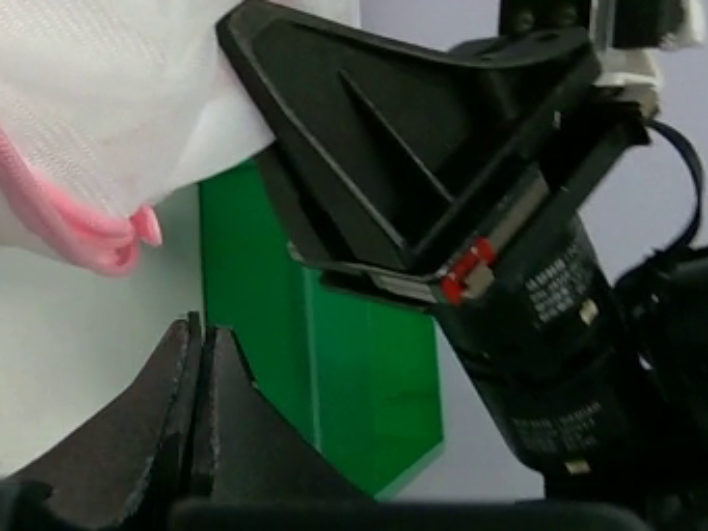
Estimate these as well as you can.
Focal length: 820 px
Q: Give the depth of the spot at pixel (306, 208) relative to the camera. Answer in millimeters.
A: 226 millimeters.
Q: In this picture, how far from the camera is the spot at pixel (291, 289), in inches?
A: 15.9 inches.
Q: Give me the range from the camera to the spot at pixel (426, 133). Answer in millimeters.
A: 232 millimeters.
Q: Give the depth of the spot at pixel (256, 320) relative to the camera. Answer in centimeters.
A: 41.4 centimeters.
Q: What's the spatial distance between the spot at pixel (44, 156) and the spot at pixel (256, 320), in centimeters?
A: 27.7 centimeters.
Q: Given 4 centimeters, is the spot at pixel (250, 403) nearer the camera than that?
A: Nope.
